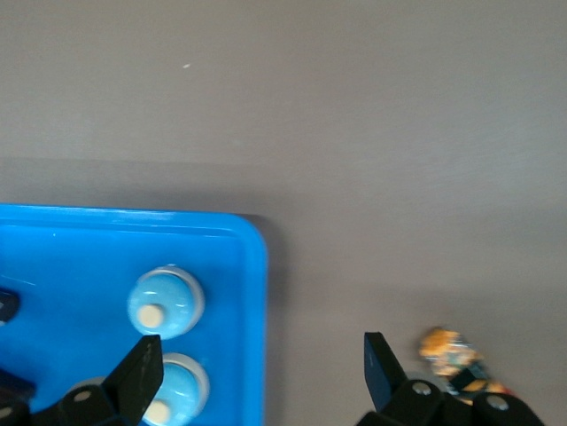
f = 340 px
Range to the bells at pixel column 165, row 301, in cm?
29.0 centimetres
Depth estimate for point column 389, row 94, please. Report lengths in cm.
29.0 centimetres
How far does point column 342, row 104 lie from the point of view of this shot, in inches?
11.6 inches
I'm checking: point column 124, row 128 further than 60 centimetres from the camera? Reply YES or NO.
NO
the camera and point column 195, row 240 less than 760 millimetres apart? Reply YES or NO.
YES
